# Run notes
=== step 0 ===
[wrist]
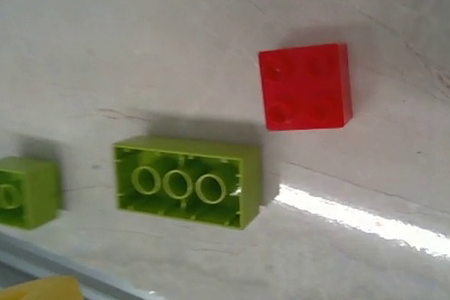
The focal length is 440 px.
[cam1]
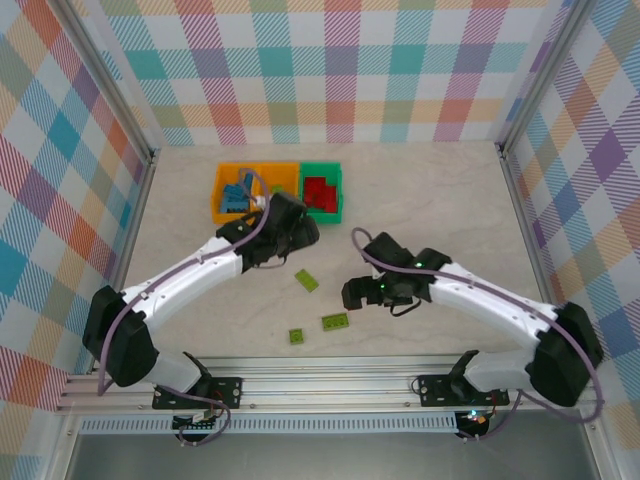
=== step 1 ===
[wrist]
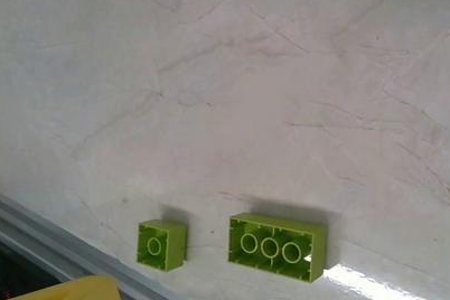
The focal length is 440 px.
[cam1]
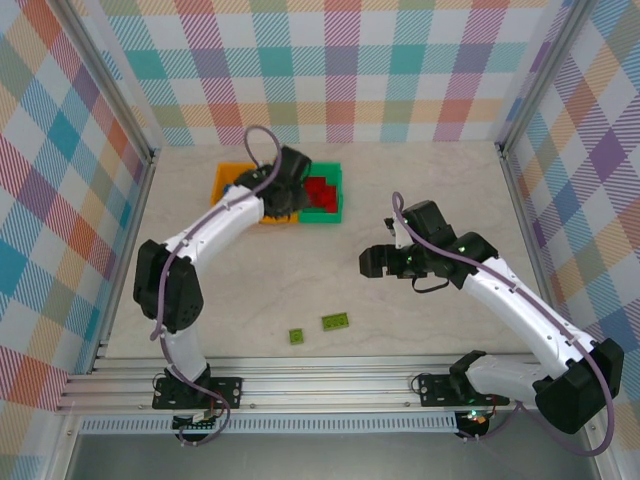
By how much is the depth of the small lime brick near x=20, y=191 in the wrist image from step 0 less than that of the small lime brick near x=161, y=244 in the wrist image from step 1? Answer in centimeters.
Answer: 10.5 cm
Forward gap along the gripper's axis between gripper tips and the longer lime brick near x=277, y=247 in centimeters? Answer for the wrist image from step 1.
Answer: approximately 16.1 cm
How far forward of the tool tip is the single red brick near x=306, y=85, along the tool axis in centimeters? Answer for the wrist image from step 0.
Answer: approximately 9.0 cm
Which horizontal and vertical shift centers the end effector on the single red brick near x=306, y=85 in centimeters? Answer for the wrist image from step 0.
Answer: right 0.5 cm, up 1.4 cm
